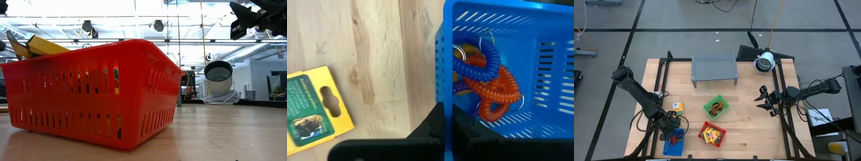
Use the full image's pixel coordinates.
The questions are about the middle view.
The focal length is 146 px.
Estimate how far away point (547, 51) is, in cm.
18.4
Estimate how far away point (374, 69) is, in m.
0.16
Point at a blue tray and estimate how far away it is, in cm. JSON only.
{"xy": [444, 67], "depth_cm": 8.3}
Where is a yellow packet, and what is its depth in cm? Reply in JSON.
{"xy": [311, 109], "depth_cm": 13.4}
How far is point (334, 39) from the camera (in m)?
0.14
